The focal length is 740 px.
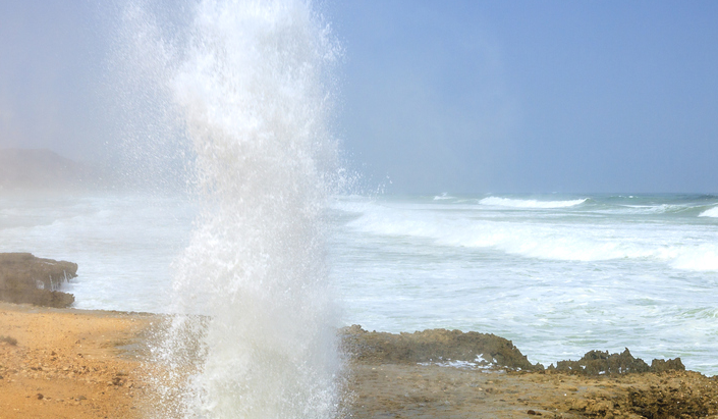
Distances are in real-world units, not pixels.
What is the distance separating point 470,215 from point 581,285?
39.7 m

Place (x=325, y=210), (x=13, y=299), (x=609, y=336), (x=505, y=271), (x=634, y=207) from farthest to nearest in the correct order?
1. (x=634, y=207)
2. (x=505, y=271)
3. (x=13, y=299)
4. (x=609, y=336)
5. (x=325, y=210)

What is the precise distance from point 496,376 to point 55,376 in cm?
538

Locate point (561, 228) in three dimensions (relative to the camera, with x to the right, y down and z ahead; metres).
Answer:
(10.33, 0.99, 37.32)

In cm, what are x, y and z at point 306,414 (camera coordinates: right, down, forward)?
(-44, 170, 611)

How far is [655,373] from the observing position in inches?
366

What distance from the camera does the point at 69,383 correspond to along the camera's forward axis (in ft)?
28.2

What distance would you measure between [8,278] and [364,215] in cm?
4061

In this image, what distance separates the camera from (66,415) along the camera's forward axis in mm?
7589

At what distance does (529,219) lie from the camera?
1990 inches

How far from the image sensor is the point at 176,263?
7.09 metres

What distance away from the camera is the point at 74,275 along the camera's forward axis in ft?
62.3

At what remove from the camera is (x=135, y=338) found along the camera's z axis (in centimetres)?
1107

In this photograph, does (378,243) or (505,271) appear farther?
(378,243)

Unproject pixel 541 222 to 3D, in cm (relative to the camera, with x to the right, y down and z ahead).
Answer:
(1137, 83, 4565)

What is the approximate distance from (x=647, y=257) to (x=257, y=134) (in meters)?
21.0

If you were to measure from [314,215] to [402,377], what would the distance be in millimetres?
3625

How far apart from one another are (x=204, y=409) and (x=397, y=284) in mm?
12787

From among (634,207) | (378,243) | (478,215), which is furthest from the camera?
(634,207)

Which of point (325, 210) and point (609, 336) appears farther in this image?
point (609, 336)

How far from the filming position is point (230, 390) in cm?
580

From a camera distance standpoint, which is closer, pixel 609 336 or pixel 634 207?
pixel 609 336

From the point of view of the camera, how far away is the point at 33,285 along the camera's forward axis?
16.1m
